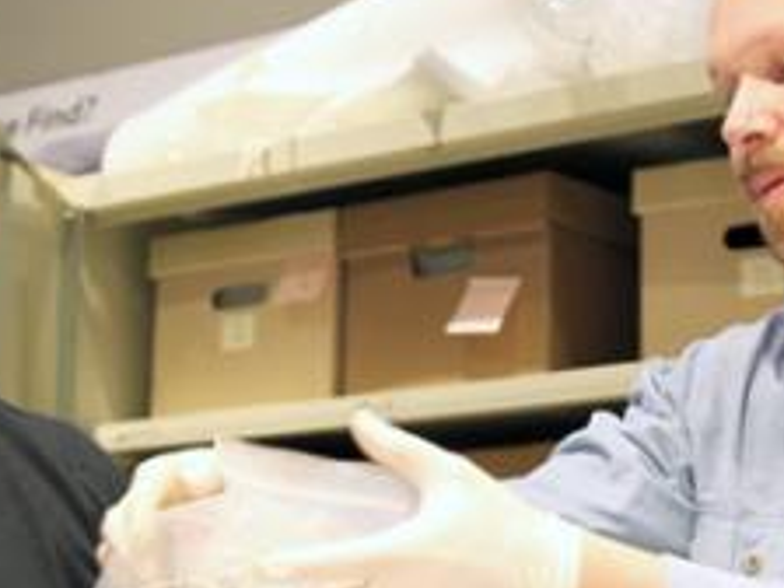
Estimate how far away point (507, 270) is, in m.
2.537
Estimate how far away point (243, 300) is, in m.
2.725
